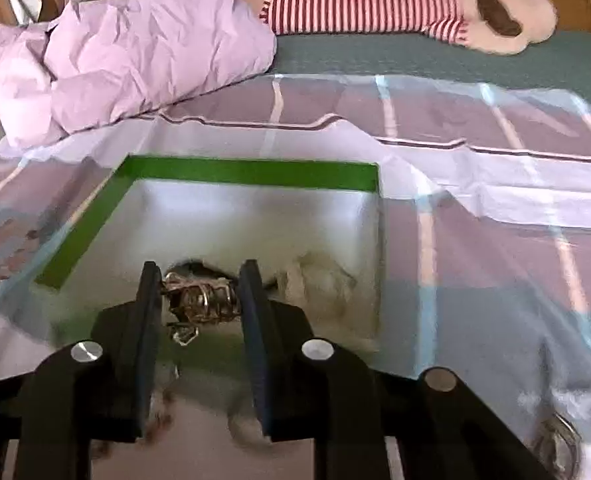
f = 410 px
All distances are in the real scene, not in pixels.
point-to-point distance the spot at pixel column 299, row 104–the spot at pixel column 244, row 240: 31.8cm
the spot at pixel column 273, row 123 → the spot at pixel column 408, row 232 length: 29.1cm
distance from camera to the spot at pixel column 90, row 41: 59.7cm
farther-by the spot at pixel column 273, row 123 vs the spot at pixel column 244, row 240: 18.3cm
